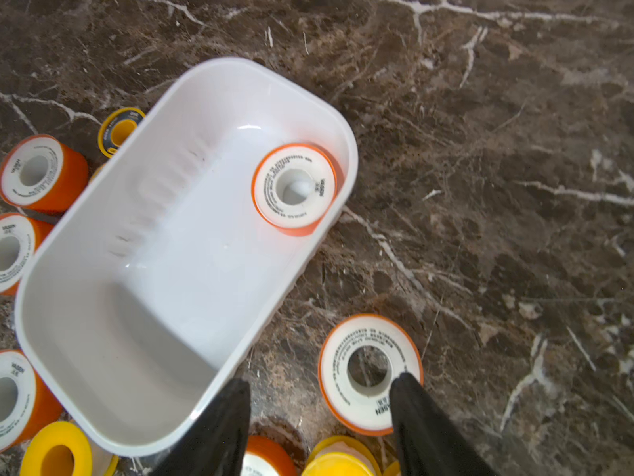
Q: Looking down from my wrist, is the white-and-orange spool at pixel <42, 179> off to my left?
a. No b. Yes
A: b
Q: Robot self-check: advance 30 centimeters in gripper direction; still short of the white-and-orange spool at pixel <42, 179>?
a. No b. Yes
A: a
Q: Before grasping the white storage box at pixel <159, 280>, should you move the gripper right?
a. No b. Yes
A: a
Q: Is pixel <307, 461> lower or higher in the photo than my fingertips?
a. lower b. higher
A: a
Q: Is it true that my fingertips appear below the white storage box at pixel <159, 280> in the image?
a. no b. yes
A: b
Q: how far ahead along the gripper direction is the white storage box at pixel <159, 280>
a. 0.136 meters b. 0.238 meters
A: a
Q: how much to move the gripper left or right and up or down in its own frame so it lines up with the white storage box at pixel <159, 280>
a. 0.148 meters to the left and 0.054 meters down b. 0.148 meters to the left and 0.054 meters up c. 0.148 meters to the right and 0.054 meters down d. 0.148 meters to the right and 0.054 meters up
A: a
